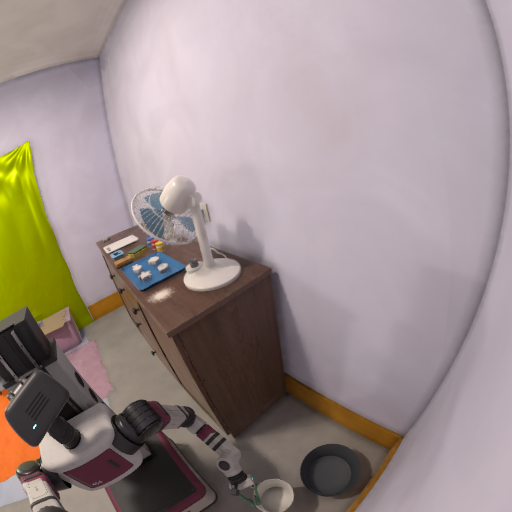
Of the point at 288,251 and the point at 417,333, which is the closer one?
the point at 417,333

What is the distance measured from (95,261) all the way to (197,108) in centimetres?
183.9

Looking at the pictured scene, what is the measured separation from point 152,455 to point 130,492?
7.97 inches

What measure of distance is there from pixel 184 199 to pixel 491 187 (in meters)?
0.79

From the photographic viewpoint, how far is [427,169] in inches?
15.35

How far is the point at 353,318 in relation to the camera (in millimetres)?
698

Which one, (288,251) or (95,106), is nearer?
(288,251)

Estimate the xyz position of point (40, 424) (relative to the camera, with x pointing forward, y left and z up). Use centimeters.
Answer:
(28.2, 44.0, -34.4)

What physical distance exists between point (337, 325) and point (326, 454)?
0.67m

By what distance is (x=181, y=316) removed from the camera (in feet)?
2.24

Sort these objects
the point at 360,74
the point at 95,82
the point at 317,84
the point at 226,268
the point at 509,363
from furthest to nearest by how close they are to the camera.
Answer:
the point at 95,82 → the point at 226,268 → the point at 317,84 → the point at 360,74 → the point at 509,363

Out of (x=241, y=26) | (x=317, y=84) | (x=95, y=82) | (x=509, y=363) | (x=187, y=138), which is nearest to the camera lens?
(x=509, y=363)

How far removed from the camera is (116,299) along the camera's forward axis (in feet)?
7.17

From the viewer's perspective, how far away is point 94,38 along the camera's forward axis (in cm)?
110.2

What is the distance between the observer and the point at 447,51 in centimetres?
24.0

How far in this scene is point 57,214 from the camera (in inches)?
64.64

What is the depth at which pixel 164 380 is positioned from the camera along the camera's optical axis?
137.9 cm

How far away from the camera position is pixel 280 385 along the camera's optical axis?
1.14 metres

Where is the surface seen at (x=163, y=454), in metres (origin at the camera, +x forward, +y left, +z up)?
(0.731, 0.376, -0.807)

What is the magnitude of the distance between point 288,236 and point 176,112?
2.433ft

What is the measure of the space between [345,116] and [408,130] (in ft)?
0.48

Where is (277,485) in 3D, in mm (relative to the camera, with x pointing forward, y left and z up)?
(696, -87, -929)

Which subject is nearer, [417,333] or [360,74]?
[360,74]
